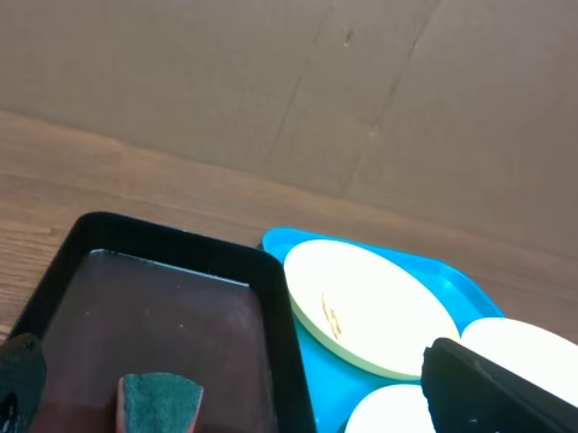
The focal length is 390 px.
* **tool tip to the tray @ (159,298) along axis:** 19.7 cm.
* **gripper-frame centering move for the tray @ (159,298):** Left by 6.4 cm / down by 13.7 cm.
